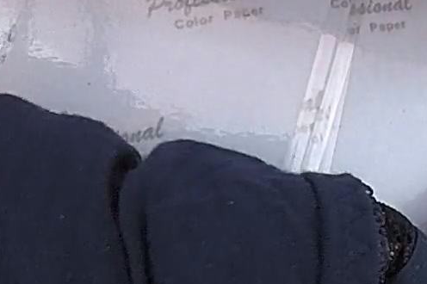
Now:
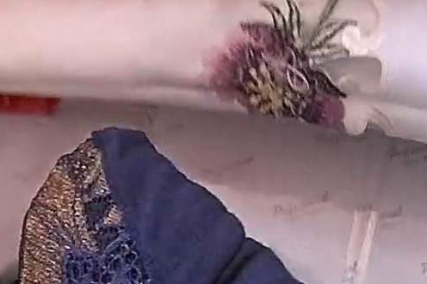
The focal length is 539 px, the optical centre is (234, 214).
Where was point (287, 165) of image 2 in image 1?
out of view
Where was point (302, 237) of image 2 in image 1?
[222, 51]
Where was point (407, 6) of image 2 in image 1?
out of view
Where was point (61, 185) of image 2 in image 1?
moved
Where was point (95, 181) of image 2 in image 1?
moved
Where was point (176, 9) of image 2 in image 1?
out of view
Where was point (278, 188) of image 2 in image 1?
out of view
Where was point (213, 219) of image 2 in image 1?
moved
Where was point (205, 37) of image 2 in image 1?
out of view
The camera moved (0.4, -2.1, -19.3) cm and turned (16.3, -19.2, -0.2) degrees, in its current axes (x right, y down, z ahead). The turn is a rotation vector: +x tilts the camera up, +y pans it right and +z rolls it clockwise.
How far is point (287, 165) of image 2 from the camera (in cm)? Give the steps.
Match in image 1: out of view, so can't triangulate
Depth: about 35.7 cm
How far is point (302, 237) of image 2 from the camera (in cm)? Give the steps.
Match in image 1: (222, 51)
Lens distortion: too large to triangulate
Depth: about 34.4 cm
